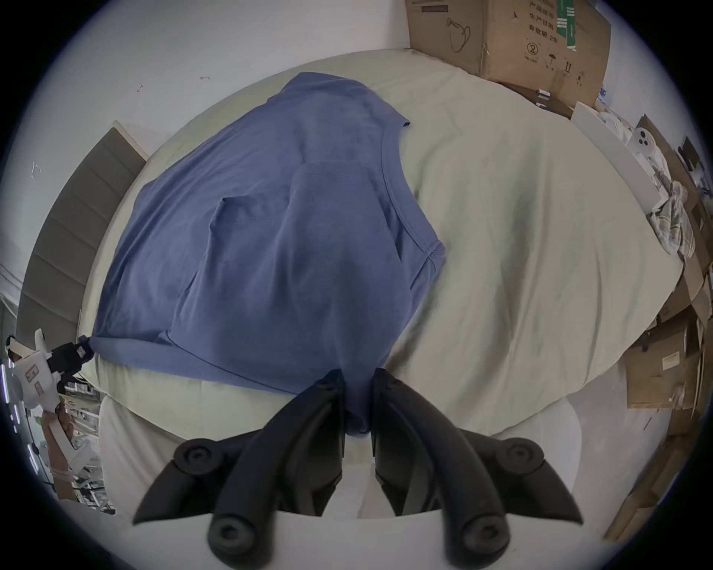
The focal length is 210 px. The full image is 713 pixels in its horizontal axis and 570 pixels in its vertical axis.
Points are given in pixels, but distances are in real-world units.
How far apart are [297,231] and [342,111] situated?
214mm

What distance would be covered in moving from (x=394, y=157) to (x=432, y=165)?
0.038 meters

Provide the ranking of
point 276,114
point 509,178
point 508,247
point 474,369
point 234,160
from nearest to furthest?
point 474,369 → point 508,247 → point 509,178 → point 234,160 → point 276,114

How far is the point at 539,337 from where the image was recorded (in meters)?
0.105

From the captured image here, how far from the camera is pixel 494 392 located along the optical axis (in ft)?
0.335

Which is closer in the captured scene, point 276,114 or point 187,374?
point 187,374

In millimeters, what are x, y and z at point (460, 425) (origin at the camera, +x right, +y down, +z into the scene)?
(64, 87, 101)

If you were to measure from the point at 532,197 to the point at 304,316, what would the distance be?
22.7 centimetres

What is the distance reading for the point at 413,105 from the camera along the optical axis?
0.736ft

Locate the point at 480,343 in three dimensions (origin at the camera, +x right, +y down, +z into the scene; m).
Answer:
(0.077, 0.037, 0.114)

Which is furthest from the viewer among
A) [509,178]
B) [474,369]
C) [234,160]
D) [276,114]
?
[276,114]

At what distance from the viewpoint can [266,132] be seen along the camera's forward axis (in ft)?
0.818

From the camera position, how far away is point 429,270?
13.7 centimetres

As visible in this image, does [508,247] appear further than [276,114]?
No

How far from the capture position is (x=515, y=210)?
0.462 feet

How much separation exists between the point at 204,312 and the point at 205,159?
296mm

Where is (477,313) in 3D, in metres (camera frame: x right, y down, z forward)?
(0.078, 0.018, 0.121)

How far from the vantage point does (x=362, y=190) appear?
163 millimetres

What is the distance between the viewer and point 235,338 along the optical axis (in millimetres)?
147

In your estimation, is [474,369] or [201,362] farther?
[201,362]

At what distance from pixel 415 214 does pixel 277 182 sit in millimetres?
147

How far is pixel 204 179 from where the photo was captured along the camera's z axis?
0.241 metres

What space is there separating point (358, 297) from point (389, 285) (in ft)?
0.068
